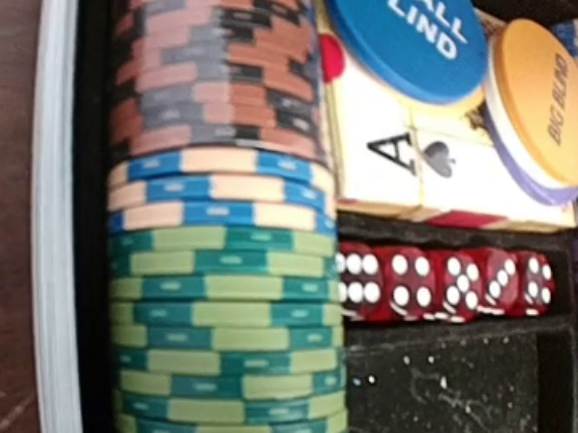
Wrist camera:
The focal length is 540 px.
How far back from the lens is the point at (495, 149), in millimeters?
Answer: ~132 millimeters
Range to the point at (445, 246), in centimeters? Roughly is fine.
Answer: ~13 centimeters
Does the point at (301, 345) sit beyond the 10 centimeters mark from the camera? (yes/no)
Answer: no
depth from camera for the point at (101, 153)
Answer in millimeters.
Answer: ~88 millimeters
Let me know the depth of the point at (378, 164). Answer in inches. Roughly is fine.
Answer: ~4 inches
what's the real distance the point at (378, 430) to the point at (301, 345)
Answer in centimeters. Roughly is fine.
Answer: ~6 centimeters
